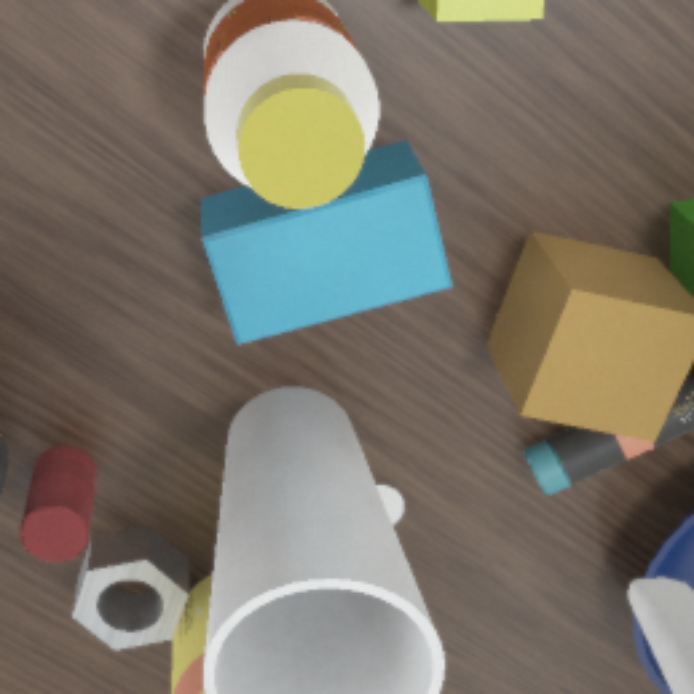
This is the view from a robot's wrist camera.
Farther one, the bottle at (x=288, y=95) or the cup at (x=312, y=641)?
The cup
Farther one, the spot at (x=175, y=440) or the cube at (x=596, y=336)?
The spot at (x=175, y=440)
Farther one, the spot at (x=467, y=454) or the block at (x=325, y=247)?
The spot at (x=467, y=454)
